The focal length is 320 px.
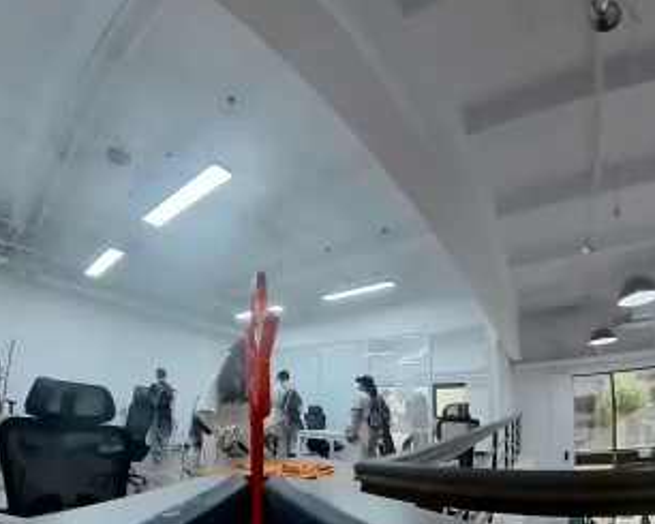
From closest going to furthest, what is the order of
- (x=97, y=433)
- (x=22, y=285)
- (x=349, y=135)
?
(x=97, y=433) → (x=349, y=135) → (x=22, y=285)

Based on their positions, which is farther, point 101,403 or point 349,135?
point 349,135

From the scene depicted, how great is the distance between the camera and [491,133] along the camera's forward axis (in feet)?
10.86

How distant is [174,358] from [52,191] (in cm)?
378.4

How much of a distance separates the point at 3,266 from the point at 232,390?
17.378 ft

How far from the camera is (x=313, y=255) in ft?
19.60

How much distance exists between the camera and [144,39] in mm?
2150

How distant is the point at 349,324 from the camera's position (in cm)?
622.6

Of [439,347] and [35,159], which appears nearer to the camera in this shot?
[35,159]

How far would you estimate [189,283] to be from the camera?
20.913 feet

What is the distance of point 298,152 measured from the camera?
3.64m

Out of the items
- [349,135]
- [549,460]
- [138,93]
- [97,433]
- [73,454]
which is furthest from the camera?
[549,460]

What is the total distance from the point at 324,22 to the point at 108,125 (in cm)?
305.6

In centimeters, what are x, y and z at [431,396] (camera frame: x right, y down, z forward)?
(183.7, 223.3, 519.2)

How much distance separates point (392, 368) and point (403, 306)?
1.16 meters

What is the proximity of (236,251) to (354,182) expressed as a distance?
2.62 meters

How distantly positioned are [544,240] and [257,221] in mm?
4489

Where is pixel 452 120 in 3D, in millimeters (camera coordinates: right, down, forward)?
(1285, -1440, 3226)

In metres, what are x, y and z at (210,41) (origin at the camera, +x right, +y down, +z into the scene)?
(-0.859, -1.828, 2.318)

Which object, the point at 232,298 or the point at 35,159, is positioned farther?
the point at 232,298

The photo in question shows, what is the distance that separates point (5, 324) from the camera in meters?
3.55

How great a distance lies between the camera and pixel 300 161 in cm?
378.1

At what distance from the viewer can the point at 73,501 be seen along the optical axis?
0.73m
